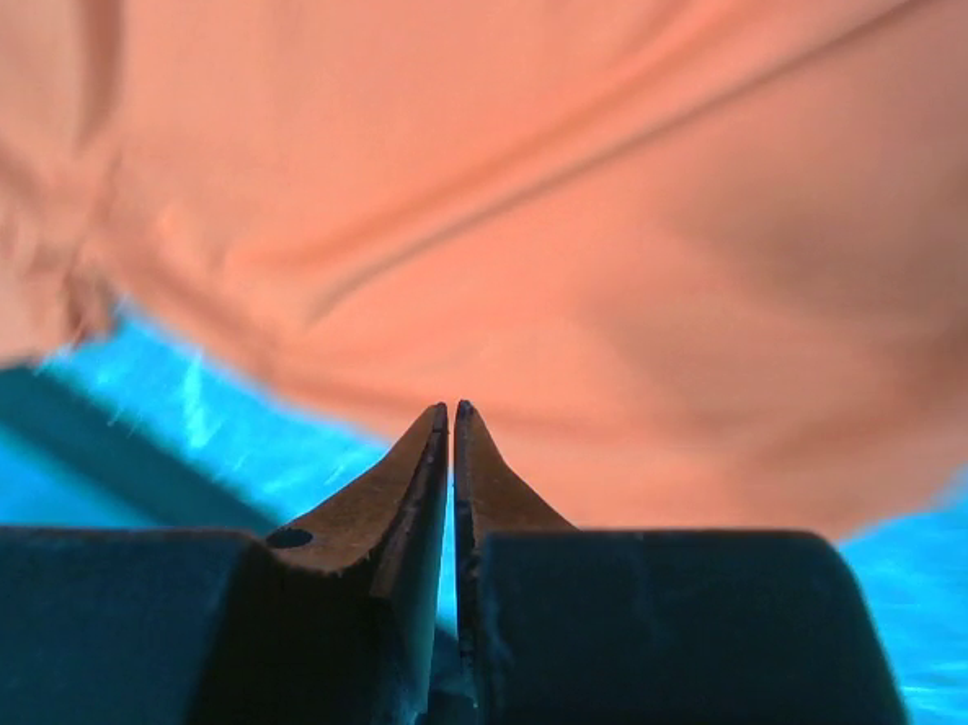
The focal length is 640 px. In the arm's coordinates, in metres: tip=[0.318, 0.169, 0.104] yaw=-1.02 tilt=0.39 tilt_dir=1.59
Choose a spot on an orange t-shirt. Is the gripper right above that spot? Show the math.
Orange t-shirt: pixel (643, 203)
Spot straight below the gripper: (551, 230)
Gap right in the picture ≈ 0.029 m
Gap up in the picture ≈ 0.015 m
Picture right, in the arm's axes = (cos(yaw), sin(yaw)) = (cos(-1.02), sin(-1.02)) = (0.523, -0.852)
Picture up, in the arm's axes = (-sin(yaw), cos(yaw)) = (0.852, 0.523)
Move = gap right × picture right + gap up × picture up = 0.029 × (0.523, -0.852) + 0.015 × (0.852, 0.523) = (0.028, -0.017) m
Target = tip + move = (0.318, 0.169) + (0.028, -0.017) = (0.346, 0.152) m
Distance to move = √(0.028² + (-0.017)²) = 0.033 m
Lined up (within 0.02 m)? 0.033 ≥ 0.02, so no
